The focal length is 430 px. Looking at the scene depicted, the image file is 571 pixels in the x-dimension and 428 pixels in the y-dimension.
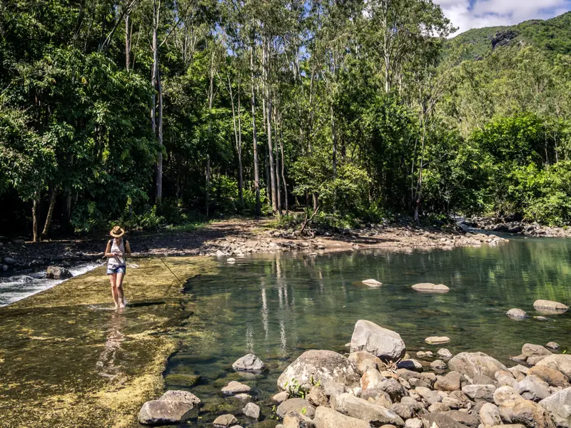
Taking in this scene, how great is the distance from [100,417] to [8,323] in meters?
5.34

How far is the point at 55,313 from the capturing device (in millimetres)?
9859

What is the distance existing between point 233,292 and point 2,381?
732 cm

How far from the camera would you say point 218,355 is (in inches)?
294

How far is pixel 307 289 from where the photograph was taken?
13.7 meters

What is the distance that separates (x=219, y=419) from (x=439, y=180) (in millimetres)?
34934

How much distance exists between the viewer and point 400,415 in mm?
5078

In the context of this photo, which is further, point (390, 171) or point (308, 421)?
point (390, 171)

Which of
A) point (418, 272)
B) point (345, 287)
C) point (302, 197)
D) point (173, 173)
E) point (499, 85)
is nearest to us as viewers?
point (345, 287)

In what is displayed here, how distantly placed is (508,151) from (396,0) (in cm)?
2034

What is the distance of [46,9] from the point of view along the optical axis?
862 inches

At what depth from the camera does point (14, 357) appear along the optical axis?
6.92 metres

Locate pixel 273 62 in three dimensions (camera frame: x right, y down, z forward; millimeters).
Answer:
(-1051, -12761, 36562)

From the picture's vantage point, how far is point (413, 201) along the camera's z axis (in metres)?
37.5

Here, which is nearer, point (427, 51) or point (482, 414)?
point (482, 414)

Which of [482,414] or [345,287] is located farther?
[345,287]

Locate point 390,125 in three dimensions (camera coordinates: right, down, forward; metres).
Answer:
(8.56, -7.27, 35.56)

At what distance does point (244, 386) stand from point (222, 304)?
17.7ft

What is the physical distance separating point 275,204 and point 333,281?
985 inches

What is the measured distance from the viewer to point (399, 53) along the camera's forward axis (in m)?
41.8

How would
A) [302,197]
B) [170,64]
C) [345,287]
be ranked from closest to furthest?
[345,287]
[170,64]
[302,197]

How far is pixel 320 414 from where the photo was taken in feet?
16.3

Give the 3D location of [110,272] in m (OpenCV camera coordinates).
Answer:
(-4.10, 1.36, 10.18)
